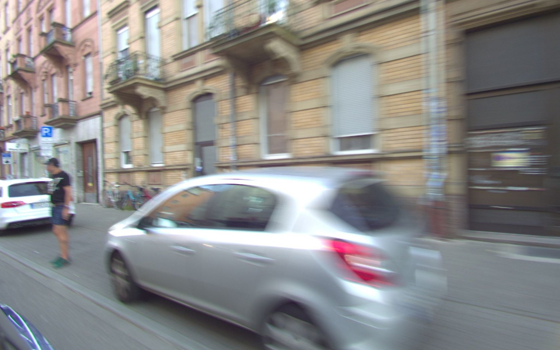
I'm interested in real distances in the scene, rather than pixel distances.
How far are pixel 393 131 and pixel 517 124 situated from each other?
2.02m

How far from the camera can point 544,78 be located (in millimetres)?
5143

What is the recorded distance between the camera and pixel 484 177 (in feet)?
18.7

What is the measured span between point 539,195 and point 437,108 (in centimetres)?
216

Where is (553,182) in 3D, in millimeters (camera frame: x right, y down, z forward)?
(4429, 118, 5129)

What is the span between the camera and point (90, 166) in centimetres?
1557

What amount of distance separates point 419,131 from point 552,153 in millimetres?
2027

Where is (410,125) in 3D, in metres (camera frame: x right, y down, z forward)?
(2.56, -0.93, 6.19)

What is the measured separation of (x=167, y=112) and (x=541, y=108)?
10112 mm

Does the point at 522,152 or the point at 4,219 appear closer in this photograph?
the point at 522,152

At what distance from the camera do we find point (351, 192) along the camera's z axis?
2.18 metres

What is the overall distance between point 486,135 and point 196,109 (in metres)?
8.28

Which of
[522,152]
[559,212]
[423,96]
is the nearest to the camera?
[559,212]

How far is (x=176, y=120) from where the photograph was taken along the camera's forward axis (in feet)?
35.2

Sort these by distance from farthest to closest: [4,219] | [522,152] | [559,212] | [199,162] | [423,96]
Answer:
1. [199,162]
2. [4,219]
3. [423,96]
4. [522,152]
5. [559,212]

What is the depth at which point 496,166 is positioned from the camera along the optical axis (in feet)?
18.3

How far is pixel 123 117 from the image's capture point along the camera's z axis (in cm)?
1327

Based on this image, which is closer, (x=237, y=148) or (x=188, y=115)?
(x=237, y=148)

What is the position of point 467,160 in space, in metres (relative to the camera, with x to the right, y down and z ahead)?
(3.46, -0.25, 5.83)

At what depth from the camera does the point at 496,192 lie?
5583mm

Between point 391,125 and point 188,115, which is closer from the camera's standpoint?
point 391,125

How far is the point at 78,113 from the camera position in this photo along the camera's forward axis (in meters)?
15.5

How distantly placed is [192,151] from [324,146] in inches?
197
